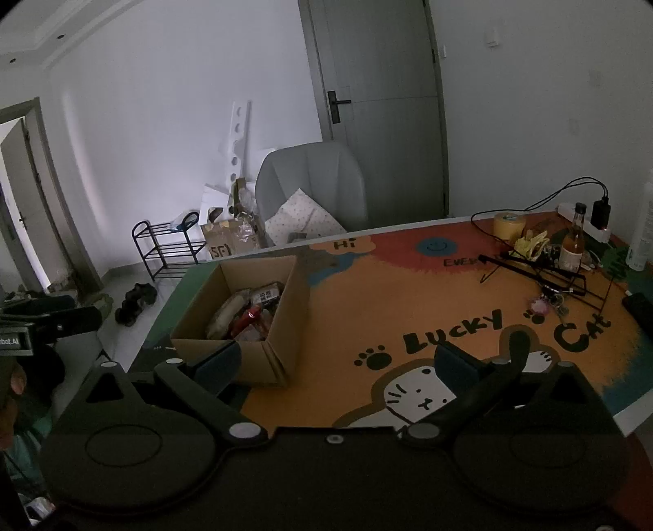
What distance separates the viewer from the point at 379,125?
6.209ft

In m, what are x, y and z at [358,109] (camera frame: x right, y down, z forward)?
(0.153, -1.065, 1.836)

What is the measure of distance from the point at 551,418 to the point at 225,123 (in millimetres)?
2229

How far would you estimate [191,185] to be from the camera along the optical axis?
206.1 cm

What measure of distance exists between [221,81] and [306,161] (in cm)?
112.9

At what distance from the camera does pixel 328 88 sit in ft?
5.775

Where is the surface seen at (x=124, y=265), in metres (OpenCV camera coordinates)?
(-2.007, -0.041, 2.414)

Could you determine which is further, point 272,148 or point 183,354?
point 272,148

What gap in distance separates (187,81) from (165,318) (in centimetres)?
191.1

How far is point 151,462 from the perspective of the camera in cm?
4.0

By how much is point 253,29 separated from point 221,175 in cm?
109.0

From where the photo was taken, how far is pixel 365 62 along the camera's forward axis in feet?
5.462

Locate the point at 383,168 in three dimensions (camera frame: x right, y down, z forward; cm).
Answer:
(33.7, -71.3, 205.4)

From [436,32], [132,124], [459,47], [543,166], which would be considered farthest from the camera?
[132,124]

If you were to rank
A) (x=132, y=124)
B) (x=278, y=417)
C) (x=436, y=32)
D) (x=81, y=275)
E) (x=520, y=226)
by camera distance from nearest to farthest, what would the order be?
(x=278, y=417), (x=520, y=226), (x=436, y=32), (x=132, y=124), (x=81, y=275)

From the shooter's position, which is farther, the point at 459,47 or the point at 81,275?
the point at 81,275

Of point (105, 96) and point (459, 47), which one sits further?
point (105, 96)

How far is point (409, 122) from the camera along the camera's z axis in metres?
1.880

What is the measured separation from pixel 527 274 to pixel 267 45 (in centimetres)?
201.3

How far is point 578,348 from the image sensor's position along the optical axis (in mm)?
343

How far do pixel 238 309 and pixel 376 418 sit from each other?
28.9 cm

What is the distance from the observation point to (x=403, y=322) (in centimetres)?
47.8

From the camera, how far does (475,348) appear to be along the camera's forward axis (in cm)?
40.1
